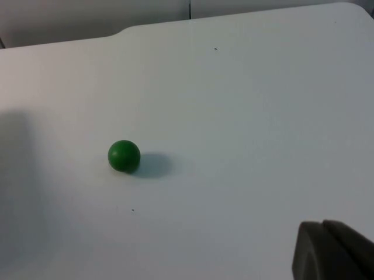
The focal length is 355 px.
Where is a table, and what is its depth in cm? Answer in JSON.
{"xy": [245, 116], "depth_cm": 54.6}
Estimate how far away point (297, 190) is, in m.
0.45
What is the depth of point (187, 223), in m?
0.43
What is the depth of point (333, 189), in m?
0.45
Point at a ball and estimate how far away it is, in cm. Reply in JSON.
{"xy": [123, 156], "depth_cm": 45.3}
